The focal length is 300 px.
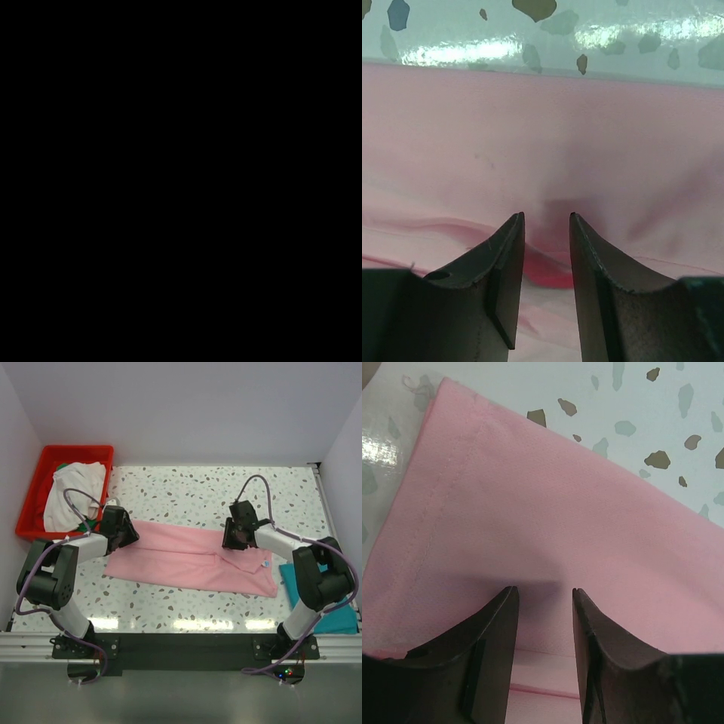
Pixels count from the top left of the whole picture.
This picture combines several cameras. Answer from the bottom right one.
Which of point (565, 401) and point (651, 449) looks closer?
point (565, 401)

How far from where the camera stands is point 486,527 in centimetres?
14.4

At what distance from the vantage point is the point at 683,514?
0.184m

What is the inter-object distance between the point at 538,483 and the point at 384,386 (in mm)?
75

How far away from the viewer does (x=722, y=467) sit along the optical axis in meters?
0.191

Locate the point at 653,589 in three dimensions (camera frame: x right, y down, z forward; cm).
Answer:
(7.2, 3.0, 18.6)

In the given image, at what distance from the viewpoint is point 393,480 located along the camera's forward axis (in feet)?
0.421

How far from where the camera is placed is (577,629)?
0.357 ft

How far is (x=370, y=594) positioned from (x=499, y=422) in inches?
3.77

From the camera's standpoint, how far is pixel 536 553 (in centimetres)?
15.5

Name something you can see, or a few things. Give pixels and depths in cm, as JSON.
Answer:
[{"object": "pink t-shirt", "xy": [562, 514], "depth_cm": 15.7}]

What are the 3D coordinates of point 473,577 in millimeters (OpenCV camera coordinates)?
(-34, 17, 146)

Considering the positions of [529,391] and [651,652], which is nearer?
[651,652]

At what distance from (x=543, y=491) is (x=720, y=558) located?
0.465ft

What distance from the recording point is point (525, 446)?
0.144 m

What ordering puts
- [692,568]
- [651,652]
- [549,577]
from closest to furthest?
[651,652]
[549,577]
[692,568]

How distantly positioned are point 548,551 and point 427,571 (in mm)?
60

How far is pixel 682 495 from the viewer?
0.182 meters
